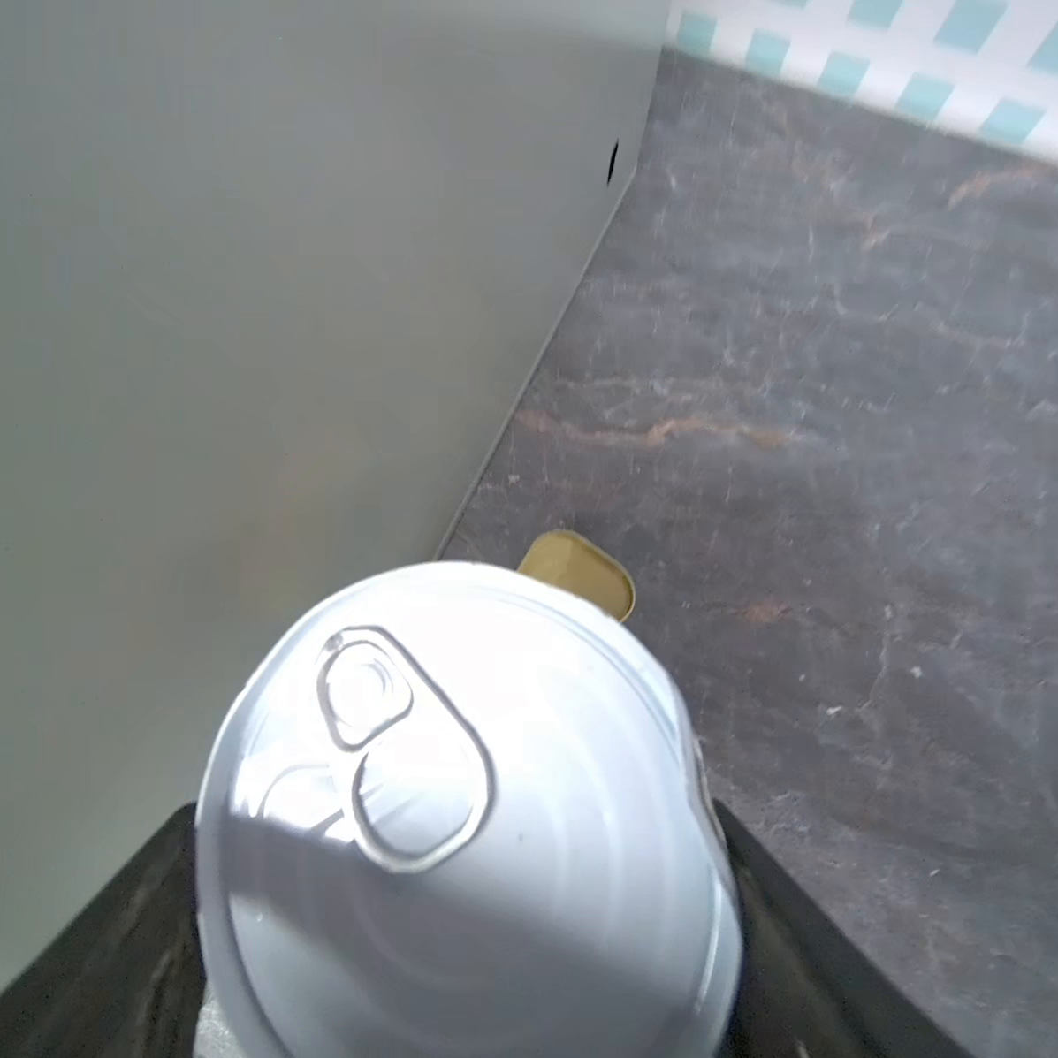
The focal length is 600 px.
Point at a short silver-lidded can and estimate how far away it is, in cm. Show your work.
Pixel: (463, 881)
Endpoints: (197, 811), (711, 811)
Size in pixels = 711 - 197 = 514 px
Actual size ≈ 7.3 cm
Distance = focal length * actual size / size in pixels = 600 * 7.3 / 514 = 8.5 cm
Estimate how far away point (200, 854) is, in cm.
8.6
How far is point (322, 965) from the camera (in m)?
0.082
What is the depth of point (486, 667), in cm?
8.9
